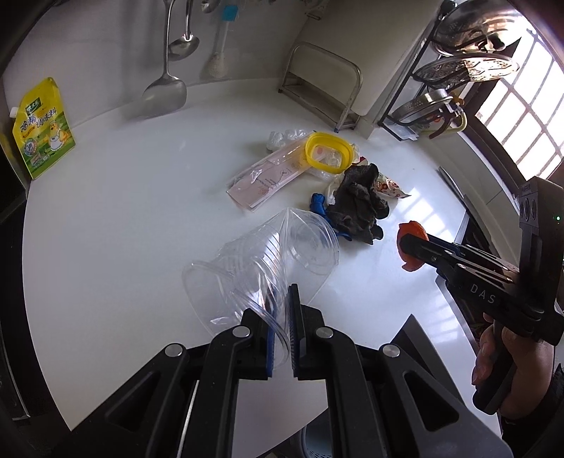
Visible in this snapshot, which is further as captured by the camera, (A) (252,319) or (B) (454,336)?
(B) (454,336)

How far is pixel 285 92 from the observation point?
490 millimetres

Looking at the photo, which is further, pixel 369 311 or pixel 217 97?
pixel 217 97

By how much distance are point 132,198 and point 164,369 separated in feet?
0.877

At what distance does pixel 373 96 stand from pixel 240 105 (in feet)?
0.943

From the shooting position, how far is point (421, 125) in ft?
1.745

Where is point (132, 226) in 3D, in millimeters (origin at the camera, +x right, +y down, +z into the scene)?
(-186, -11, 222)

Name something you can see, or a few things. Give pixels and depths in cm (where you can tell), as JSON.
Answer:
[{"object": "white counter", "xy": [123, 211], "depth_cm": 22.8}, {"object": "crushed clear plastic cup", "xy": [267, 257]}]

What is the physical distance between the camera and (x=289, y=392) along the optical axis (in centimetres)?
17.8

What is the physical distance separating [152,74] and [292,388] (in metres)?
0.553

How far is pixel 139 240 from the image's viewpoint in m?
0.217

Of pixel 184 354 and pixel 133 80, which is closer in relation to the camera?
pixel 184 354

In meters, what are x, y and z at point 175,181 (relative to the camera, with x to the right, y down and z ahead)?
(-0.151, -0.077, 0.271)

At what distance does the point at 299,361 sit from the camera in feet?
0.223

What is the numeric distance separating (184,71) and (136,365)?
50.4 cm

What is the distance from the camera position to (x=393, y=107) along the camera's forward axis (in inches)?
15.88

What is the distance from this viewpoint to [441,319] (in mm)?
267

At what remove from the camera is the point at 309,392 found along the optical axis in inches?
7.17
